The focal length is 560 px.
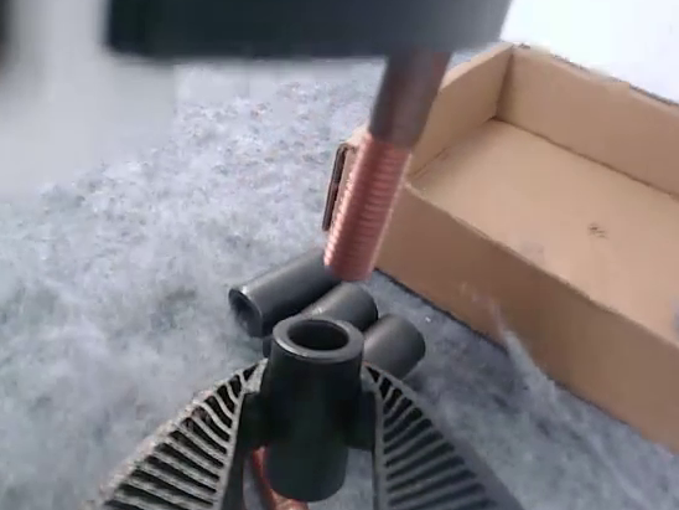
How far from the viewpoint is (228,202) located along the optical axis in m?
0.23

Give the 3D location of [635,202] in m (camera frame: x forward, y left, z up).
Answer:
(0.277, -0.143, 0.025)

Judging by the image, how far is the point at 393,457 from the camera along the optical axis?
95 millimetres

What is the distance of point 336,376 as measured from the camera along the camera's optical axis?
4.30 inches

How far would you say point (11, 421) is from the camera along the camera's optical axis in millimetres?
152

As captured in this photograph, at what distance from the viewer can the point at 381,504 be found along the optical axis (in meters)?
0.09

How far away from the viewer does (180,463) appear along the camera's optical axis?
0.09 meters

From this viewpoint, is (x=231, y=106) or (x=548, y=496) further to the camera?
(x=231, y=106)

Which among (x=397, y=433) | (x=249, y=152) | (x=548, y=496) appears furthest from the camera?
(x=249, y=152)

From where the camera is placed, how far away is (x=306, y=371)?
0.11 metres

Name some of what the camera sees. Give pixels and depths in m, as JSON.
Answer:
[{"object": "black sleeve", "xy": [314, 398], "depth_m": 0.109}]

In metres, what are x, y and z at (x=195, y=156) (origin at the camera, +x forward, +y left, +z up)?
(0.247, 0.064, 0.043)

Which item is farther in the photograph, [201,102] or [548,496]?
[201,102]

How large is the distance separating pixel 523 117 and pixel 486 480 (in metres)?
0.26

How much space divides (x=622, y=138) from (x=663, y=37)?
142 millimetres

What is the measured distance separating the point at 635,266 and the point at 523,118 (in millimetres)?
105

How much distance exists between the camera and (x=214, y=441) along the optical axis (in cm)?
9.8
